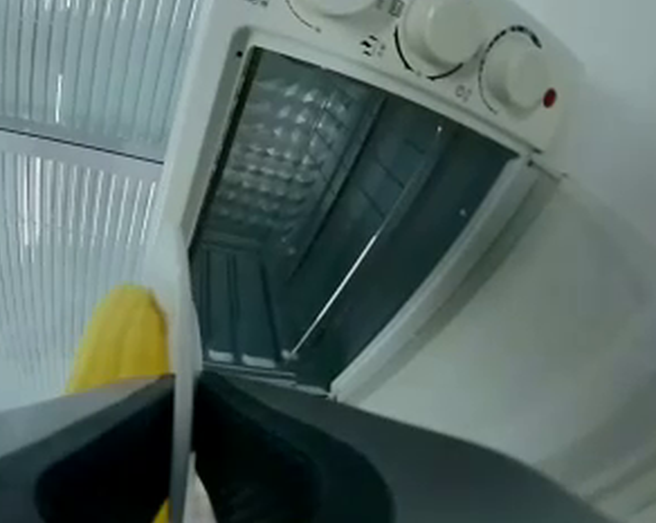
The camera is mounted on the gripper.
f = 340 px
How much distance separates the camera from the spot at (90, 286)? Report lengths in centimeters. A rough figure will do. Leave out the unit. 53
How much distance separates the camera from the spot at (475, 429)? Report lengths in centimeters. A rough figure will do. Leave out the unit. 28
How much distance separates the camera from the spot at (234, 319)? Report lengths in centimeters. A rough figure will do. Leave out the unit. 43
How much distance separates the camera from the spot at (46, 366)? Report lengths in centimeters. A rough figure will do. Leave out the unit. 65
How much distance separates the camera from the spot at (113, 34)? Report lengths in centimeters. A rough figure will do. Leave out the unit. 31
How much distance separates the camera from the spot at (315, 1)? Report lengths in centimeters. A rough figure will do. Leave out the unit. 13
